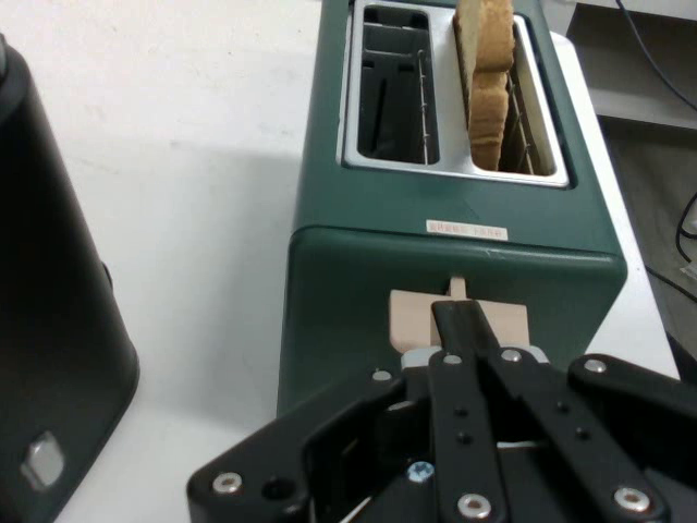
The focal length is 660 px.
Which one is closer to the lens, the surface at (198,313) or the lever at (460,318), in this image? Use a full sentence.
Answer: Comparing the surface at (198,313) and the lever at (460,318), the smaller distance from the camera belongs to the lever at (460,318).
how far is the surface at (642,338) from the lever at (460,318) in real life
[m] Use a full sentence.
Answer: Between the lever at (460,318) and the surface at (642,338), the distance is 0.297 m.
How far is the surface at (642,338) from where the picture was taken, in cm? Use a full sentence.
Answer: Along the camera's viewing axis, the surface at (642,338) is 43.1 cm out.
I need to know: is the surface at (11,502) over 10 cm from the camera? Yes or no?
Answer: Yes
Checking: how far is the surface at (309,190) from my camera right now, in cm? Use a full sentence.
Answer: Looking through the camera, the surface at (309,190) is about 25.6 cm away.
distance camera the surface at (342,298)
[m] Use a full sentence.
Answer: The estimated depth of the surface at (342,298) from the camera is 0.258 m.
